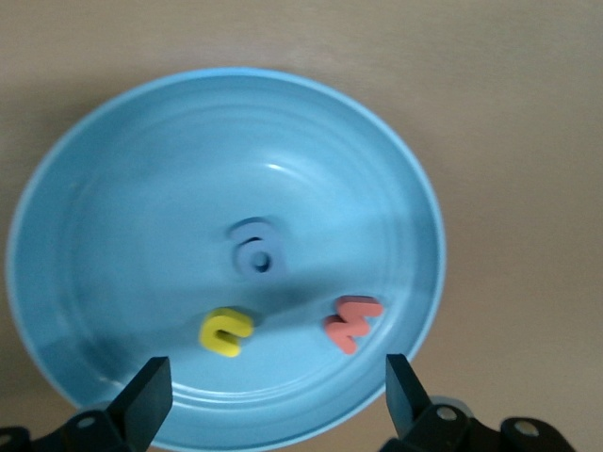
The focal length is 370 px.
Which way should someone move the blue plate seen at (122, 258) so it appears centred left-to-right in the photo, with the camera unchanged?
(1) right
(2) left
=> 1
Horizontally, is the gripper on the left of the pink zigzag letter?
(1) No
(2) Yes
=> 2
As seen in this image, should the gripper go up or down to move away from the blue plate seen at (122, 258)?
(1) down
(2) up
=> 1
